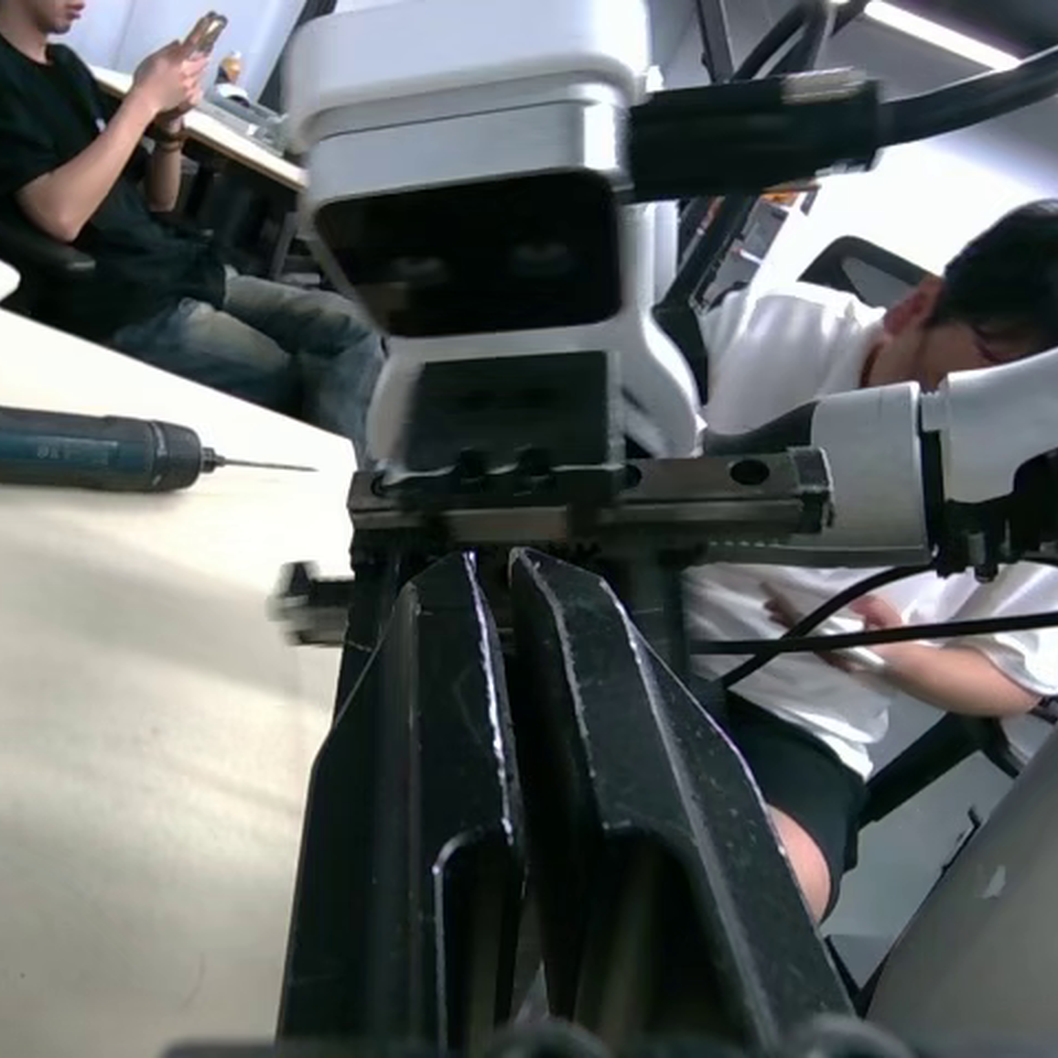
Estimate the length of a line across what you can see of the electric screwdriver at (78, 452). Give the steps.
Actual size ≈ 3.7 cm
Endpoints: (77, 487), (80, 414)
Size in the image = √((80 - 77)² + (487 - 414)²) = 73 px
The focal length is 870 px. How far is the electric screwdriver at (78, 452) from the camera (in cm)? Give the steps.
Depth = focal length × actual size / size in the image = 870 × 3.7 / 73 = 44.1 cm
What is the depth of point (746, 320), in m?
0.982
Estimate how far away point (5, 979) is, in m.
0.230
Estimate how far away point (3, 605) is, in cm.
35.2
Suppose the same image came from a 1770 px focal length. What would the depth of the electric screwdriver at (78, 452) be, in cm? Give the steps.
Depth = focal length × actual size / size in the image = 1770 × 3.7 / 73 = 89.7 cm
